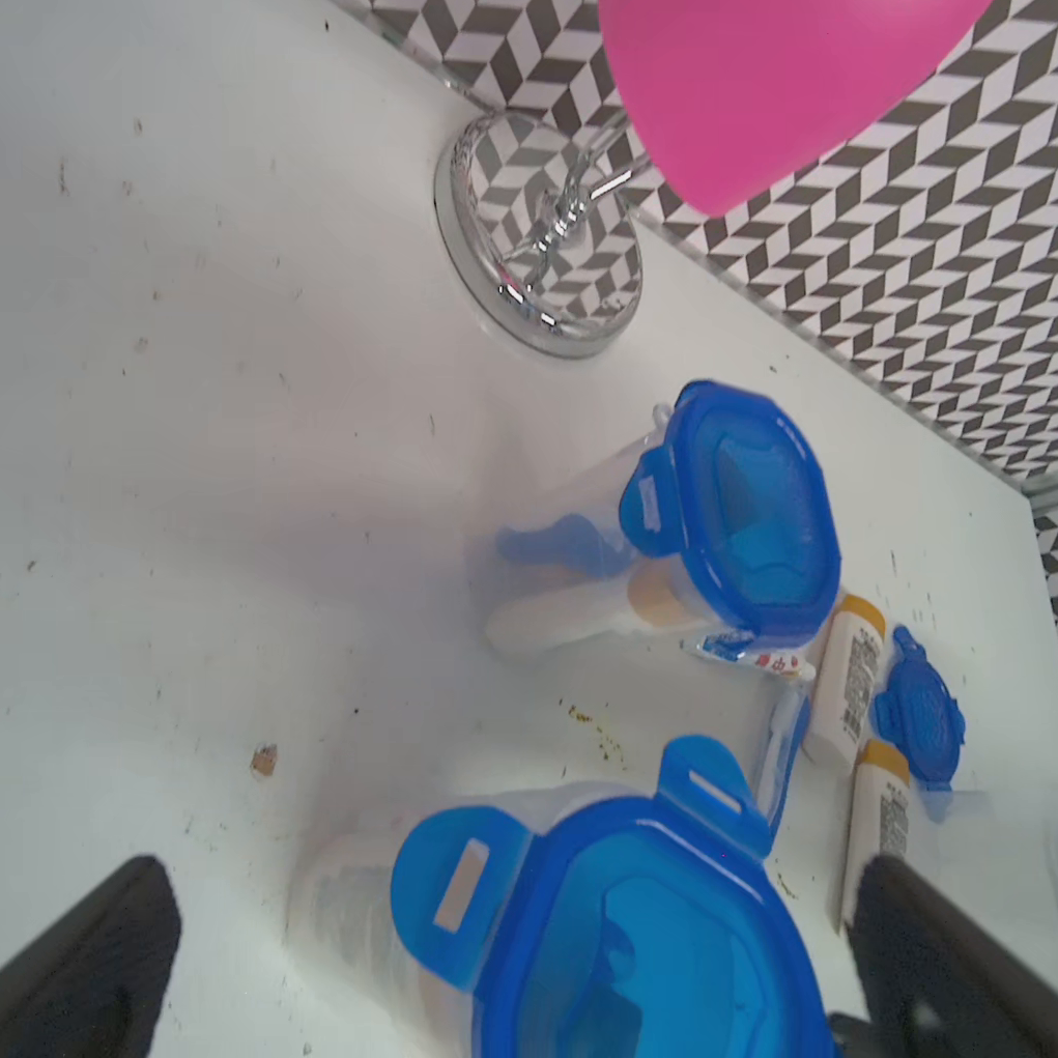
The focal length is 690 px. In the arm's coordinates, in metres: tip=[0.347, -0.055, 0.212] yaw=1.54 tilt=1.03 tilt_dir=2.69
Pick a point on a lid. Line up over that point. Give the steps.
Lid: pixel (727, 494)
Spot straight below the gripper: (170, 840)
Offset right in the picture ≈ 0.131 m
Offset up in the picture ≈ 0.101 m
Picture right, in the arm's axes = (cos(yaw), sin(yaw)) = (cos(1.54), sin(1.54)) = (0.031, 1.000)
Picture up, in the arm's axes = (-sin(yaw), cos(yaw)) = (-1.000, 0.031)
Move = offset right * picture right + offset up * picture up = 0.131 * (0.031, 1.000) + 0.101 * (-1.000, 0.031) = (-0.097, 0.134) m
Target = tip + move = (0.347, -0.055) + (-0.097, 0.134) = (0.250, 0.079) m
Distance to move = sqrt((-0.097)^2 + 0.134^2) = 0.165 m
Lined up before the move (within 0.02 m)? 0.165 >= 0.02, so no
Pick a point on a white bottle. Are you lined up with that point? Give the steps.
White bottle: pixel (852, 662)
Spot straight below the gripper: (170, 840)
Offset right in the picture ≈ 0.401 m
Offset up in the picture ≈ 0.096 m
Picture right, in the arm's axes = (cos(yaw), sin(yaw)) = (cos(1.54), sin(1.54)) = (0.031, 1.000)
Picture up, in the arm's axes = (-sin(yaw), cos(yaw)) = (-1.000, 0.031)
Move = offset right * picture right + offset up * picture up = 0.401 * (0.031, 1.000) + 0.096 * (-1.000, 0.031) = (-0.084, 0.404) m
Target = tip + move = (0.347, -0.055) + (-0.084, 0.404) = (0.263, 0.349) m
Distance to move = sqrt((-0.084)^2 + 0.404^2) = 0.413 m
Lined up (within 0.02 m)? 0.413 >= 0.02, so no
